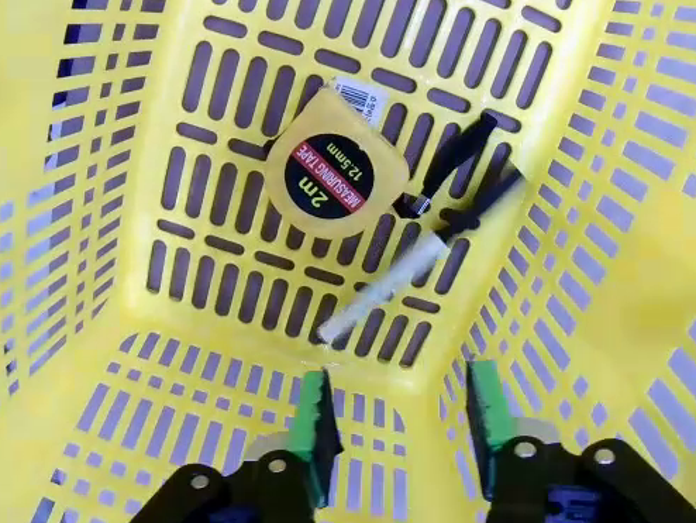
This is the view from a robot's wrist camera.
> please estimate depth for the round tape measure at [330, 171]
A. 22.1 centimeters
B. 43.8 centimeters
A
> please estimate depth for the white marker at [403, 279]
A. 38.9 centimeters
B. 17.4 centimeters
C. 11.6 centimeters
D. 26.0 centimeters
D
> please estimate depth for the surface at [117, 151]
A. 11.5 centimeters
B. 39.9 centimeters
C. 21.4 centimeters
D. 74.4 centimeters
C
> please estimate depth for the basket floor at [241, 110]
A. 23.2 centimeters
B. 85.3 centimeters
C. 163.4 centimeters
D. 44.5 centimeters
A
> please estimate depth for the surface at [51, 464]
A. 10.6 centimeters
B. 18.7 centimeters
B
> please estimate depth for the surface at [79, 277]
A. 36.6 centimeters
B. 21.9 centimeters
B
